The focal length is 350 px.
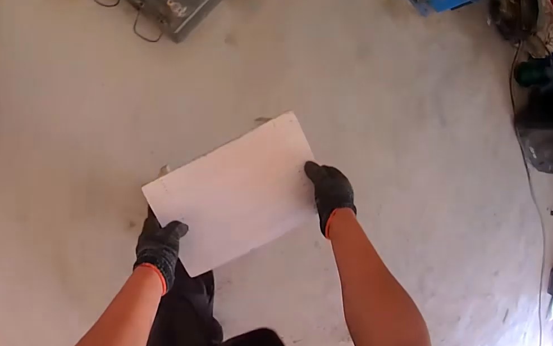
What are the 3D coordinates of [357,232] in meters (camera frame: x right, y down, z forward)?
(0.124, 0.089, 0.509)

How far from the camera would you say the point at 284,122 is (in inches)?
24.17

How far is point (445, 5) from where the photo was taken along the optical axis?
111.6 cm

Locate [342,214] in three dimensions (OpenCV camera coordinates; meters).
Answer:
(0.107, 0.066, 0.542)

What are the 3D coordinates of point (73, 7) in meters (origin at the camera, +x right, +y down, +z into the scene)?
(-0.599, -0.507, 0.831)

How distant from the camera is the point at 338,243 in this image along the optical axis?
520 millimetres

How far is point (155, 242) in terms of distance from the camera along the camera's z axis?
1.614 ft

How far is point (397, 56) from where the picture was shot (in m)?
1.194

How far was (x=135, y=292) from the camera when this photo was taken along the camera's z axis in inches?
16.92

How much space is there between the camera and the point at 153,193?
567mm

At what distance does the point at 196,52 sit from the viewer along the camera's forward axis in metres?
0.984

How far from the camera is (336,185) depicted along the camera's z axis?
1.839 ft

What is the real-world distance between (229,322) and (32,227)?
2.418ft

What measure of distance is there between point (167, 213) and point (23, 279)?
0.730m
